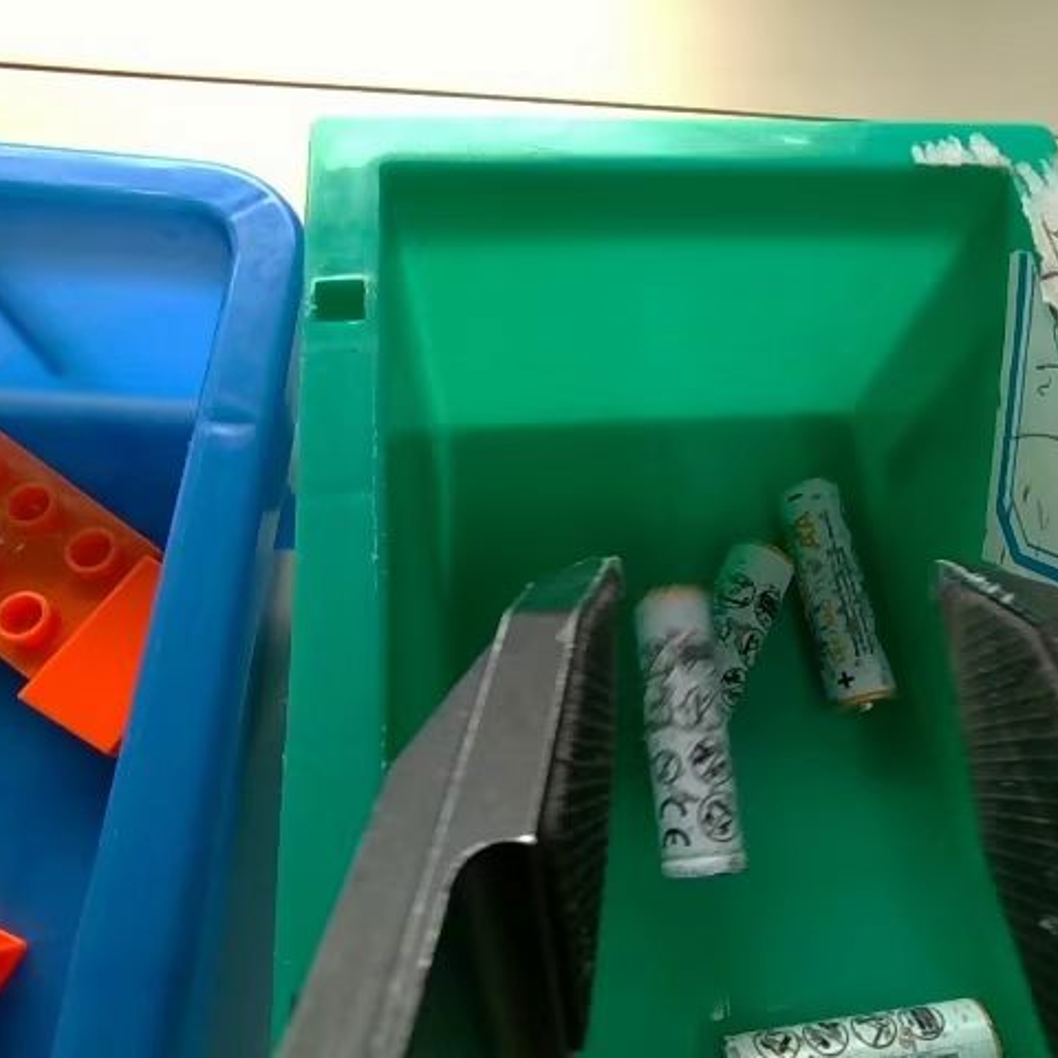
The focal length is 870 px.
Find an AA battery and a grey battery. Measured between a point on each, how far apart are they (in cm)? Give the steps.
AA battery: at (754, 578), depth ≈ 19.2 cm
Grey battery: at (856, 673), depth ≈ 18.5 cm
Difference in the image plane ≈ 2.9 cm
Depth difference = 19.2 - 18.5 = 0.7 cm
Total distance = sqrt(difference in the image plane^2 + depth difference^2) = sqrt(2.9^2 + 0.7^2) = 3.0 cm
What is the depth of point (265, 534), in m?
0.135
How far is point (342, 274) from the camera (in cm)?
12.3
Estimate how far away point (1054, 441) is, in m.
0.141
